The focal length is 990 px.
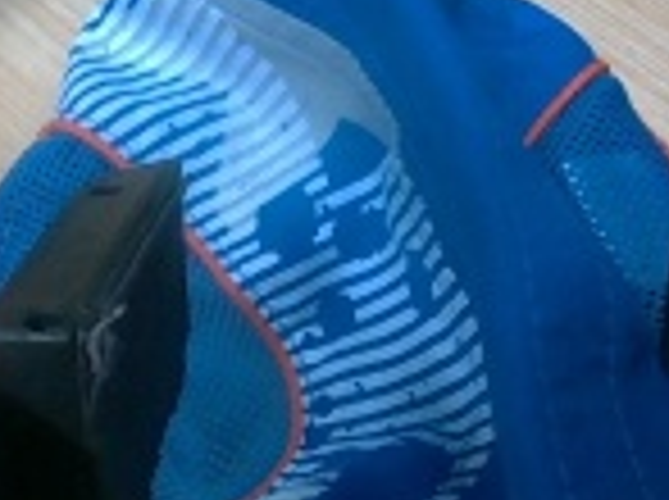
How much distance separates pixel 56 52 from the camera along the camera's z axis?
9.39 inches

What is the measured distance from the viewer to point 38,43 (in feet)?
0.785

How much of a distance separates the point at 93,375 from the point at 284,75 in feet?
0.358

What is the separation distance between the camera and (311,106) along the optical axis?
0.172 m

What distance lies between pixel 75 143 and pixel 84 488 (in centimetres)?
11.0

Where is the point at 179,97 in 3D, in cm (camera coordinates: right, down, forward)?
(-2.8, -2.8, 17.8)

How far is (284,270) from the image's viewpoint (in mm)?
170

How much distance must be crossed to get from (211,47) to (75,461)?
11.8 centimetres

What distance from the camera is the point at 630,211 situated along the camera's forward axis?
0.568 feet

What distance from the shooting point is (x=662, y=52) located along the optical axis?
0.237 metres

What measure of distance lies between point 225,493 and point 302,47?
7.6cm

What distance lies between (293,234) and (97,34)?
5.7 cm

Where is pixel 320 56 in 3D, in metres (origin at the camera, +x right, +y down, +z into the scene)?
(-0.002, -0.033, 0.166)

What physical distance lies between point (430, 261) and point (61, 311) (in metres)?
0.088

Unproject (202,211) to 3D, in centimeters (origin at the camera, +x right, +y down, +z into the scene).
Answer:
(-2.3, -0.7, 17.4)

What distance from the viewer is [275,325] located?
17.1cm

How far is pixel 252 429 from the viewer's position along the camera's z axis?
171 mm

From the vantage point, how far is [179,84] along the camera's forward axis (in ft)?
0.596
